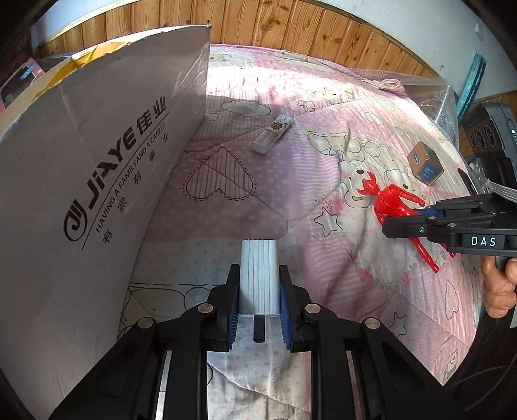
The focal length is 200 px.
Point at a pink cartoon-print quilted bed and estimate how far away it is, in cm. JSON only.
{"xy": [265, 181], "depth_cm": 18.2}
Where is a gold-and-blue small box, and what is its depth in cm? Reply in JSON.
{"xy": [424, 163], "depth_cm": 22.4}
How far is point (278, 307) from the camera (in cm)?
9.3
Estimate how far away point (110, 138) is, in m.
0.071
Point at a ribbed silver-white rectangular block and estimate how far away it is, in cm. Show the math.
Location: (259, 275)
Endpoints: (240, 277), (279, 277)
Size in the image = 279 - 240 = 39 px
Actual size: about 2.0 cm
Distance from the camera = focal length * actual size / size in the image = 200 * 2.0 / 39 = 10.3 cm
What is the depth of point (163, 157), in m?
0.138
